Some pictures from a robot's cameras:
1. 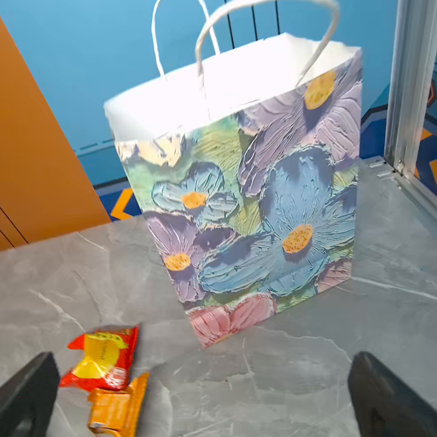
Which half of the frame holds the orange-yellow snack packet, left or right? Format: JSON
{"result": "left"}
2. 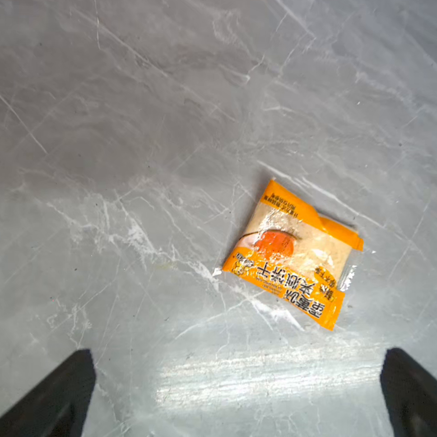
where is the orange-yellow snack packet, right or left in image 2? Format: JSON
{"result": "right"}
